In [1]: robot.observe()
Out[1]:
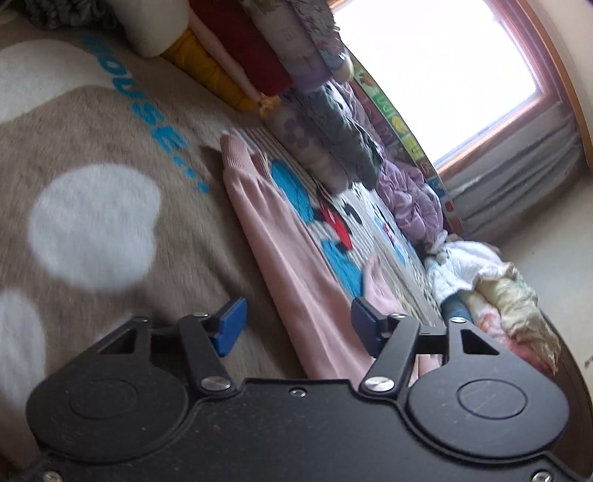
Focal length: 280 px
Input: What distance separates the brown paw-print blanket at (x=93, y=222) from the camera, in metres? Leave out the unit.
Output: 0.10
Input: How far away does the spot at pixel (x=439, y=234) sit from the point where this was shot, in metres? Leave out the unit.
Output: 1.58
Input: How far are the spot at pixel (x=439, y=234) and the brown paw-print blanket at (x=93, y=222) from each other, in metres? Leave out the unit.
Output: 1.78
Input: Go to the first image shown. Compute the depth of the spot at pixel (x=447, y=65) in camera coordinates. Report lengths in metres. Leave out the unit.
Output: 1.43
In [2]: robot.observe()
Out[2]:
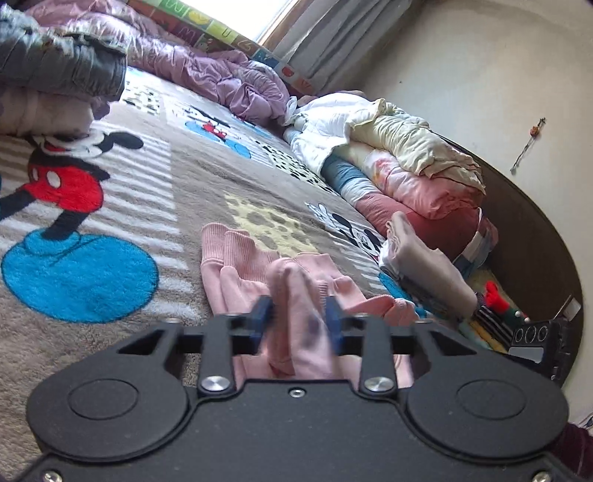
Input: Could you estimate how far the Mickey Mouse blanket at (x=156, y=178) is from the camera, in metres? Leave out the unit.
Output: 0.28
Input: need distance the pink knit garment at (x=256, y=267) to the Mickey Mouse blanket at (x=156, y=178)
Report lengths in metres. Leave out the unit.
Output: 0.17
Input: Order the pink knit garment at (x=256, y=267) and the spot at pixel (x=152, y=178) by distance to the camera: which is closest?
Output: pink knit garment at (x=256, y=267)
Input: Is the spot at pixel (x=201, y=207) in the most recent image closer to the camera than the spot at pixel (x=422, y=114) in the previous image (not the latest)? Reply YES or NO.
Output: YES
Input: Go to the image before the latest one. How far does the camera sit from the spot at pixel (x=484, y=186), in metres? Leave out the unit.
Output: 1.64
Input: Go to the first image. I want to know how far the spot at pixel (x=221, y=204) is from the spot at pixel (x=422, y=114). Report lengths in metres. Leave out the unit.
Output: 1.91
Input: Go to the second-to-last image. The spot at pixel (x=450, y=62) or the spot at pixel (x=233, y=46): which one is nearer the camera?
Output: spot at pixel (x=233, y=46)
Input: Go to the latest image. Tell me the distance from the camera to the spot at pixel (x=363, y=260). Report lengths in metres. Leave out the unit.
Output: 0.51
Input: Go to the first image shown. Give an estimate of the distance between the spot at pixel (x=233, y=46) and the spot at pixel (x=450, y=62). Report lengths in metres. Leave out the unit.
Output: 1.92
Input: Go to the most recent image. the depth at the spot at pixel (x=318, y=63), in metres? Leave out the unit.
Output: 1.58
